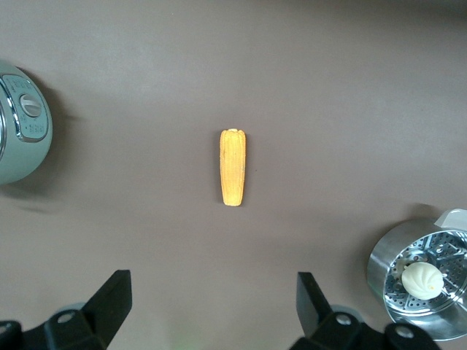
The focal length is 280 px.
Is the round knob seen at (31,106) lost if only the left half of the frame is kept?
No

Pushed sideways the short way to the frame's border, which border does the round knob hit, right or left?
Left

